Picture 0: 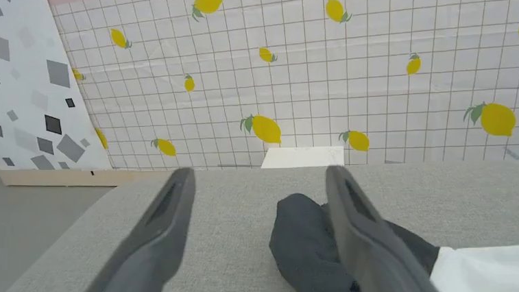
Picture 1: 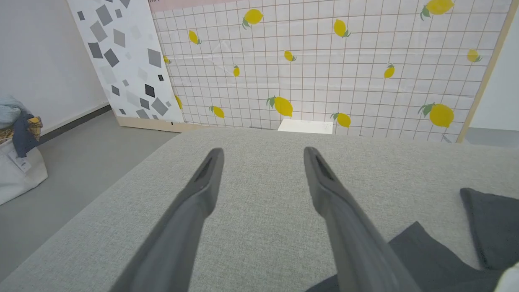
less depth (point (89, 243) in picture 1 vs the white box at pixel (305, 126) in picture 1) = point (89, 243) in picture 1
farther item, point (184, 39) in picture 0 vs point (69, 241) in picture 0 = point (184, 39) in picture 0
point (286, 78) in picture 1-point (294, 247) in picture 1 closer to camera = point (294, 247) in picture 1
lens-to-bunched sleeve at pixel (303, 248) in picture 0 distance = 263 millimeters
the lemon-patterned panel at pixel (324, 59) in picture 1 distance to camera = 785 millimeters
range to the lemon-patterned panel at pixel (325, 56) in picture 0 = 888 millimeters
